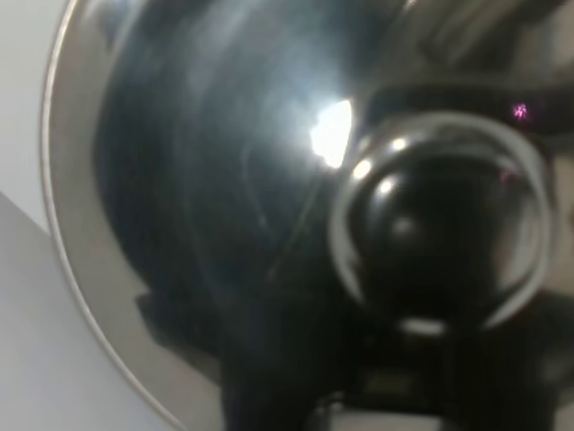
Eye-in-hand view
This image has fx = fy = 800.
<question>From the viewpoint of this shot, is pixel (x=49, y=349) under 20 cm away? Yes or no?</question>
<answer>No</answer>
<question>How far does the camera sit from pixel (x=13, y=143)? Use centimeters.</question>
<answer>38.6</answer>
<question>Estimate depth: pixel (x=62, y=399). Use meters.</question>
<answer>0.384</answer>
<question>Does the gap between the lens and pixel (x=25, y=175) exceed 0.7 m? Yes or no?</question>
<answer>No</answer>
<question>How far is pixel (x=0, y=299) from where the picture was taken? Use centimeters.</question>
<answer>40.3</answer>
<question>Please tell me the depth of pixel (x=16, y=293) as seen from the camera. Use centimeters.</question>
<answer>40.5</answer>
